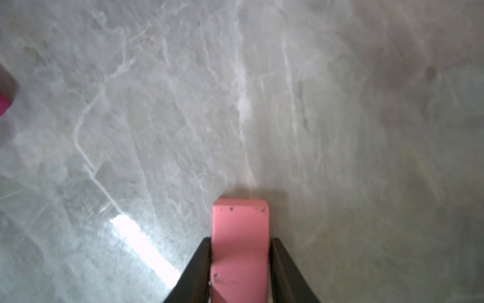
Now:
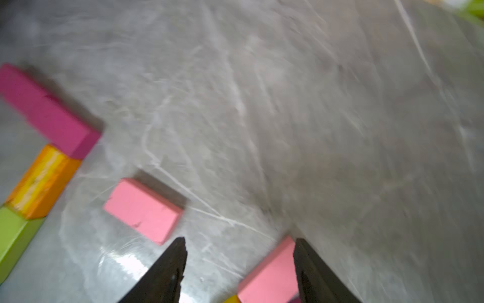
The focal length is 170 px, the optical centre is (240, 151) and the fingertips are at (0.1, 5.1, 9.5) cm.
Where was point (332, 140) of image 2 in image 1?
[384, 198]
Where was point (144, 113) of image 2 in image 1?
[83, 82]
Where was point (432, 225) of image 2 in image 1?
out of view
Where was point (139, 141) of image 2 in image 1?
[68, 128]
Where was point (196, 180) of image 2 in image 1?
[149, 213]
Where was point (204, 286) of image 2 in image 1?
out of view
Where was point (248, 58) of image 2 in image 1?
[276, 21]
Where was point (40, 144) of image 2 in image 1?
out of view
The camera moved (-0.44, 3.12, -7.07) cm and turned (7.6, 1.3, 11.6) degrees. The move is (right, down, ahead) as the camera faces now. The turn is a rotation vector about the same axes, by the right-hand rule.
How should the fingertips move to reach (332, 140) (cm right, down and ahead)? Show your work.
Match in image 1: (384, 198)
Lens distortion: small
With the camera's turn undone = (384, 198) rotated by (-7.6, -1.3, -11.6) degrees = (391, 191)
Disparity in x = 391 - 332 = 59 px
Pixels from centre = 391 - 240 = 151 px
Depth = (focal length * move right - pixels from centre * move ahead) / disparity = (170 * (-0.44) - 151 * (-7.07)) / 59 = (-74.8 - (-1067.57)) / 59 = 992.77 / 59 = 16.8 cm
Right of the camera = (x - centre x) * depth / focal length = (332 - 240) * 16.8 / 170 = 9.1 cm
Down from the camera = (y - centre y) * depth / focal length = (140 - 151) * 16.8 / 170 = -1.1 cm
Offset = (right, down, depth) - fingertips = (9.1, -1.1, 16.8) - (0.1, 5.1, 9.5) = (9.0, -6.2, 7.3) cm
Between the fingers? no
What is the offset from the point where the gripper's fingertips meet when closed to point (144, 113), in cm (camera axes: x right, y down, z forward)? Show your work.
Match in image 1: (83, 82)
Lens distortion: small
With the camera's turn undone = (83, 82) rotated by (-7.6, -1.3, -11.6) degrees = (72, 138)
Disparity in x = 72 - 144 = -72 px
Pixels from centre = 72 - 240 = -168 px
Depth = (focal length * move right - pixels from centre * move ahead) / disparity = (170 * (-0.44) - (-168) * (-7.07)) / (-72) = (-74.8 - 1187.76) / (-72) = -1262.56 / (-72) = 17.5 cm
Right of the camera: about -9.9 cm
Down from the camera: about -3.6 cm
Offset = (right, down, depth) - fingertips = (-9.9, -3.6, 17.5) - (0.1, 5.1, 9.5) = (-10.0, -8.7, 8.0) cm
Between the fingers? no
